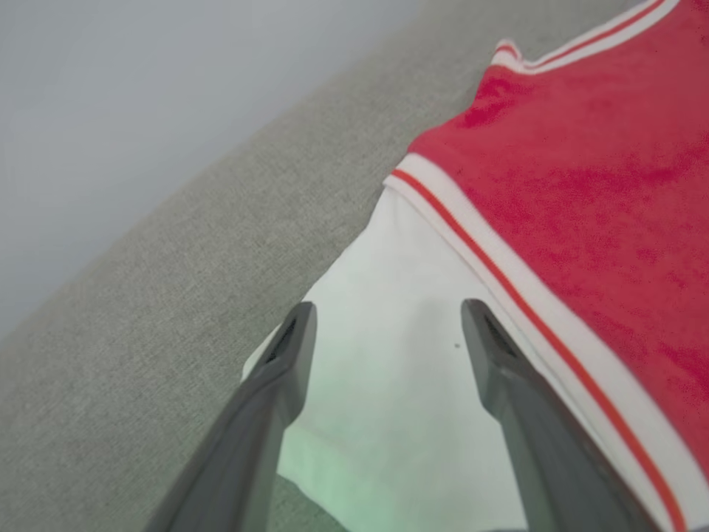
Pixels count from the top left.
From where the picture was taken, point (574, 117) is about 19.2 cm away.
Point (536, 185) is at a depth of 17.5 cm.
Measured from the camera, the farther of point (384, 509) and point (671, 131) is point (671, 131).
